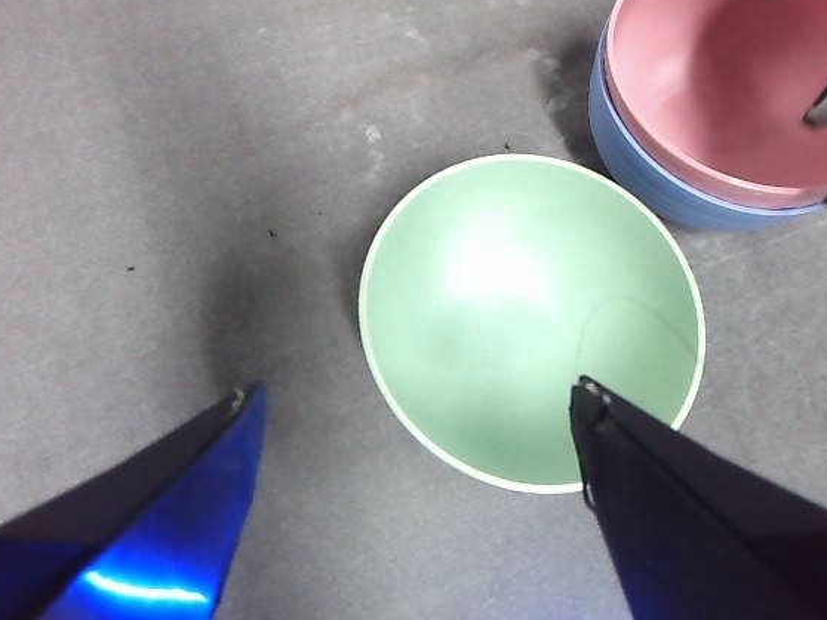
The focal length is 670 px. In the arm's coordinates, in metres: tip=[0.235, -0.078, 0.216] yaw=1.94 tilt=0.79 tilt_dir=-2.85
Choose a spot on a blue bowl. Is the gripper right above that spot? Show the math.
Blue bowl: pixel (646, 175)
Spot straight below the gripper: (390, 505)
Error right in the image ≈ 0.121 m
Error up in the image ≈ 0.145 m
Image right, in the arm's axes = (cos(yaw), sin(yaw)) = (cos(1.94), sin(1.94)) = (-0.361, 0.933)
Image up, in the arm's axes = (-sin(yaw), cos(yaw)) = (-0.933, -0.361)
Move = error right * image right + error up * image up = 0.121 * (-0.361, 0.933) + 0.145 * (-0.933, -0.361) = (-0.179, 0.061) m
Goal = tip + move = (0.235, -0.078) + (-0.179, 0.061) = (0.056, -0.017) m
Distance to move = sqrt((-0.179)^2 + 0.061^2) = 0.189 m
Lined up (within 0.02 m)? 0.189 >= 0.02, so no
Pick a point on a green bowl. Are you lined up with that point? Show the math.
Green bowl: pixel (528, 316)
Spot straight below the gripper: (390, 505)
Error right in the image ≈ 0.072 m
Error up in the image ≈ 0.093 m
Image right, in the arm's axes = (cos(yaw), sin(yaw)) = (cos(1.94), sin(1.94)) = (-0.361, 0.933)
Image up, in the arm's axes = (-sin(yaw), cos(yaw)) = (-0.933, -0.361)
Move = error right * image right + error up * image up = 0.072 * (-0.361, 0.933) + 0.093 * (-0.933, -0.361) = (-0.113, 0.034) m
Goal = tip + move = (0.235, -0.078) + (-0.113, 0.034) = (0.122, -0.044) m
Distance to move = sqrt((-0.113)^2 + 0.034^2) = 0.118 m
Lined up (within 0.02 m)? 0.118 >= 0.02, so no
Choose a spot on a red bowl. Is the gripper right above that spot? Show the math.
Red bowl: pixel (735, 57)
Spot straight below the gripper: (390, 505)
Error right in the image ≈ 0.198 m
Error up in the image ≈ 0.244 m
Image right, in the arm's axes = (cos(yaw), sin(yaw)) = (cos(1.94), sin(1.94)) = (-0.361, 0.933)
Image up, in the arm's axes = (-sin(yaw), cos(yaw)) = (-0.933, -0.361)
Move = error right * image right + error up * image up = 0.198 * (-0.361, 0.933) + 0.244 * (-0.933, -0.361) = (-0.299, 0.097) m
Goal = tip + move = (0.235, -0.078) + (-0.299, 0.097) = (-0.064, 0.019) m
Distance to move = sqrt((-0.299)^2 + 0.097^2) = 0.314 m
Lined up (within 0.02 m)? 0.314 >= 0.02, so no
